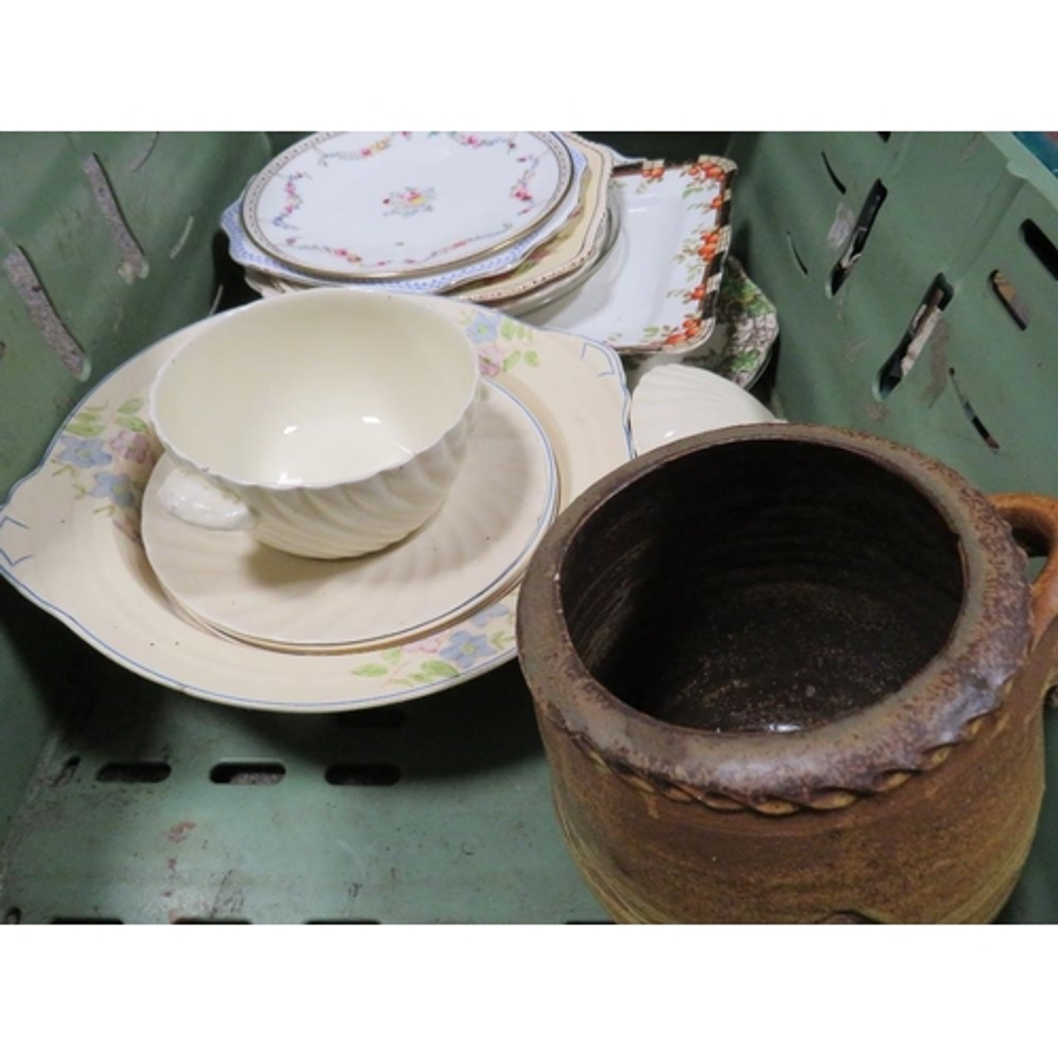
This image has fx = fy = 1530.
Q1. Quick check: width of the pot rim?
A1. ~14.1 cm

Q2. gripper aperture needed for the cream ceramic bowl?
A2. ~11.1 cm

Q3. Which of the cream saucer seen at (379,578) and the pot rim is at the front, depth-wise?
A3. the pot rim

Q4. I'd like the real length of the cream saucer seen at (379,578), please.
A4. ~15.1 cm

Q5. Give me a length estimate for the floral patterned plate seen at (411,282).
A5. ~15.7 cm

